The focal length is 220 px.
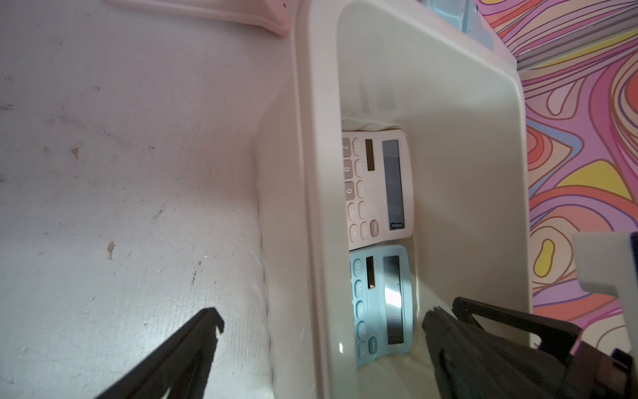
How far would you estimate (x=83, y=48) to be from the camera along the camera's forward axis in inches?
5.67

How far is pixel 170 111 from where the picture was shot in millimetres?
170

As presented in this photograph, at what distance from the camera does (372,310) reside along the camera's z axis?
24.1cm

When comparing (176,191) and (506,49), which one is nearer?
(176,191)

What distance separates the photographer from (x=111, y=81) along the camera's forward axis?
0.151m

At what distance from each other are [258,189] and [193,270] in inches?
3.15

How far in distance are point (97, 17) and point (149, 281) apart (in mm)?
171

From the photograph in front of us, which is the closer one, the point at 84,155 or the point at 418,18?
the point at 418,18

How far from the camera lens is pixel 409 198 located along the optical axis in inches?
10.44

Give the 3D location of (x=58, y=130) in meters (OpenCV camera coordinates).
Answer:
(-0.162, -0.038, 0.138)

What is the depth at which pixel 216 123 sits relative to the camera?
187mm

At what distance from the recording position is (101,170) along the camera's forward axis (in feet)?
0.487

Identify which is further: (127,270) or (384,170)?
(384,170)

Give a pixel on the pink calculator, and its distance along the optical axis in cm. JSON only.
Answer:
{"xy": [376, 186], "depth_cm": 24.4}

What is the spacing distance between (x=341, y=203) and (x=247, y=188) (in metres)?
0.130

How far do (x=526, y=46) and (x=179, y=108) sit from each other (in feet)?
2.843

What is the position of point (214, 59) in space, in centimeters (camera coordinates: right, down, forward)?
(-8.9, -10.7, 18.7)

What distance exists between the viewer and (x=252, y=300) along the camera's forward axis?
0.665 ft
